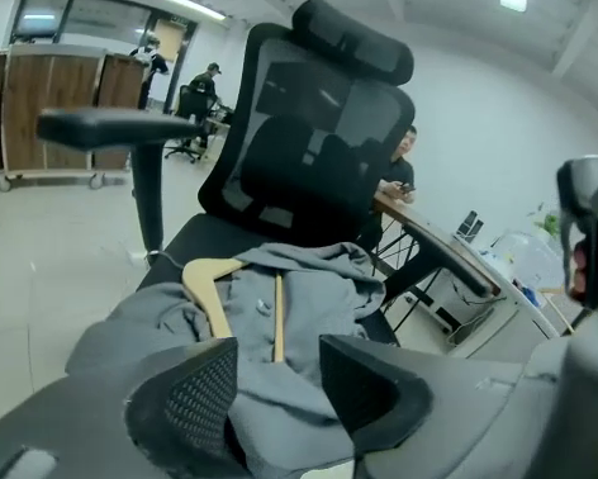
### Can you tell how far the spot at 193,279 is from the camera?
0.8 ft

### Range to the spot at 203,164?
7.8 ft

### The spot at 423,191 is it farther from camera than the spot at 171,83? Return a boolean.
False

### Say the depth of the spot at 340,281.
1.2 ft

### Say the depth of the spot at 213,156.
8.0 ft

### For this image, determine the depth of the spot at 236,65.
8.4 ft

